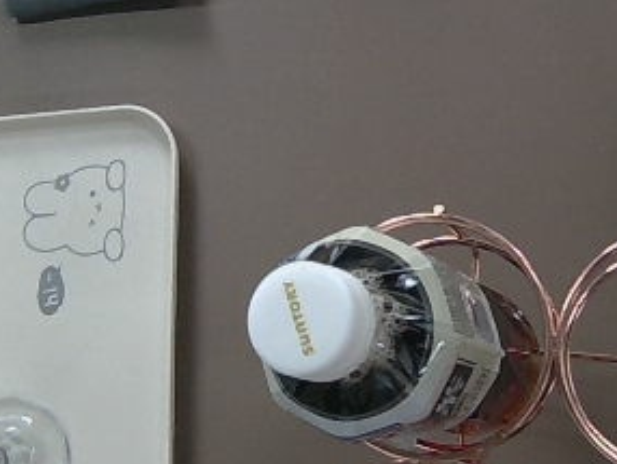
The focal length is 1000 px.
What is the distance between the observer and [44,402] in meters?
0.581

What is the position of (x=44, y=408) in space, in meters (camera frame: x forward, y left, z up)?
(0.579, 0.147, -0.099)

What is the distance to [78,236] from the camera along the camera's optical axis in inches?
23.48

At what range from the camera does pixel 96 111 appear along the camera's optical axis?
0.602m

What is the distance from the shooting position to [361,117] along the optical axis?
0.570 meters

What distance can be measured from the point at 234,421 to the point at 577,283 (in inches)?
7.83

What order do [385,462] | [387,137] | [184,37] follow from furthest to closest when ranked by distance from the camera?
1. [184,37]
2. [387,137]
3. [385,462]

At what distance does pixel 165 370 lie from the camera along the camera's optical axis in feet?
1.856

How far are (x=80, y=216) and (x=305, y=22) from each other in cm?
17.3

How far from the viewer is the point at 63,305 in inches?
23.22

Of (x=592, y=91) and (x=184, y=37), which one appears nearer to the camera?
(x=592, y=91)

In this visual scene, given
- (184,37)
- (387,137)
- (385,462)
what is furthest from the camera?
(184,37)

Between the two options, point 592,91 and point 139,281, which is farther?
point 139,281

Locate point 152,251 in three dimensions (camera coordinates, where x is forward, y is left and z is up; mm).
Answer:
(583, 89, -11)

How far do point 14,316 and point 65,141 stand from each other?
106mm

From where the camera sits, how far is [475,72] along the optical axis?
0.559 metres

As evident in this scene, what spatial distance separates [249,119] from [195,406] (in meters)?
0.166

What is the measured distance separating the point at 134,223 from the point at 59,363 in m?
0.089

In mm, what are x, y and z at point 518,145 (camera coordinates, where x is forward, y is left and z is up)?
(544, -116, 48)

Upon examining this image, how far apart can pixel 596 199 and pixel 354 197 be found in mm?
133

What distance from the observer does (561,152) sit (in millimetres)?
537

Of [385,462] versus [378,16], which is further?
[378,16]

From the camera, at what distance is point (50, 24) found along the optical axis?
2.078 ft
